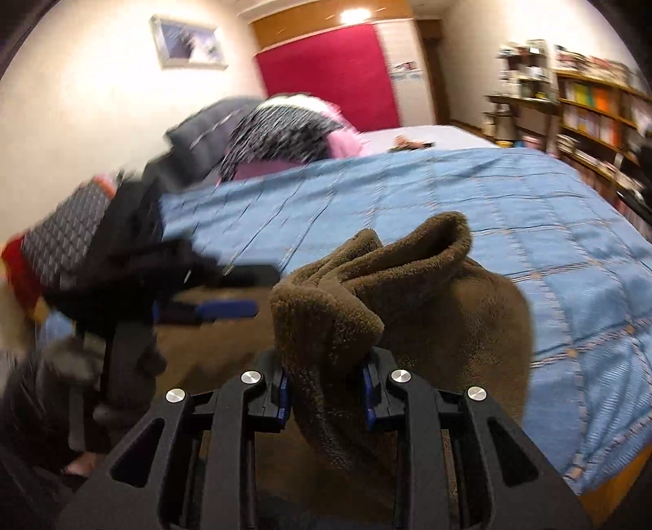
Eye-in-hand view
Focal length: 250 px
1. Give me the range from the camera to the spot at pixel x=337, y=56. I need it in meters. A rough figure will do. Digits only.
2.5
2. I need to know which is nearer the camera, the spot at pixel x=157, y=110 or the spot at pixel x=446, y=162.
spot at pixel x=446, y=162
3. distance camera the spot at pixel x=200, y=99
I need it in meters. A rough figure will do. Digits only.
1.7
